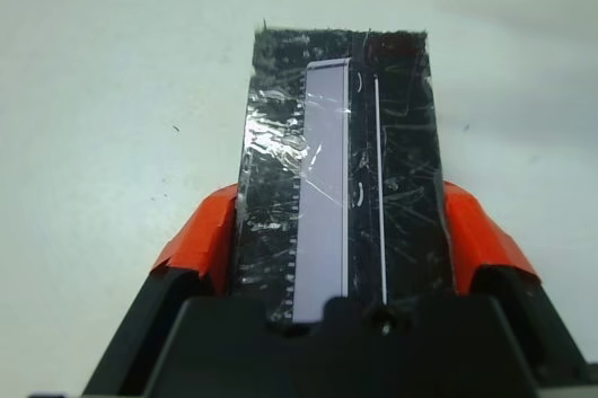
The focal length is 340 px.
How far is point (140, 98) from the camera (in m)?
0.140
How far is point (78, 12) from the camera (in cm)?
16.0
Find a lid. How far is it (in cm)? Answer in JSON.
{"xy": [337, 166], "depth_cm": 10.7}
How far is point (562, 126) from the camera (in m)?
0.166
